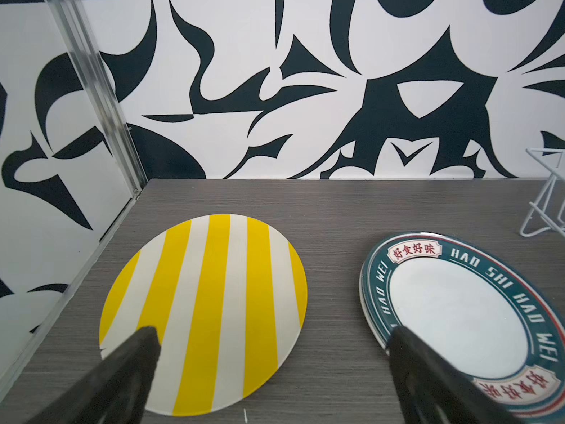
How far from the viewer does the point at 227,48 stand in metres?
0.40

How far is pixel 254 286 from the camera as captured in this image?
1.037 feet

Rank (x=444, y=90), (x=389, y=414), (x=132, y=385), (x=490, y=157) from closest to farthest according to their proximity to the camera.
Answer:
(x=132, y=385) < (x=389, y=414) < (x=444, y=90) < (x=490, y=157)

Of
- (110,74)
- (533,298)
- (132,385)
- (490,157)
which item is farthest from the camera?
(490,157)

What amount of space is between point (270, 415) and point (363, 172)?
46.3cm

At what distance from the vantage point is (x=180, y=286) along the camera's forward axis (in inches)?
12.24

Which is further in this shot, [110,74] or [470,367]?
[110,74]

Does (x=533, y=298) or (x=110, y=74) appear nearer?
(x=533, y=298)

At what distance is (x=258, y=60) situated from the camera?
1.369 feet

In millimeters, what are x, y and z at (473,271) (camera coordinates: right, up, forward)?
(247, -72, 333)

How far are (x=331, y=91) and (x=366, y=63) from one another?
70 millimetres

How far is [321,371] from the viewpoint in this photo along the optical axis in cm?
26.1

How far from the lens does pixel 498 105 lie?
48.5cm

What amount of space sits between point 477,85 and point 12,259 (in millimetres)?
790

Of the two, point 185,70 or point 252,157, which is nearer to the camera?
point 185,70

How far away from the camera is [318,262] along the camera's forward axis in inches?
14.43

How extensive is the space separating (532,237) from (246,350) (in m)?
0.48

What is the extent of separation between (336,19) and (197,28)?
0.23m

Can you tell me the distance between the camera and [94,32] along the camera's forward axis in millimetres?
373

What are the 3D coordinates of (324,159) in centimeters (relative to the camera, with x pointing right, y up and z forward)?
(9.2, 10.9, 53.7)

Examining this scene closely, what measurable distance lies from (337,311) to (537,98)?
0.55m

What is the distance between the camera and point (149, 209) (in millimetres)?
439

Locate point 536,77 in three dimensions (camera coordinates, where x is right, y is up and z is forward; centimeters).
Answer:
(45.9, 22.9, 46.0)
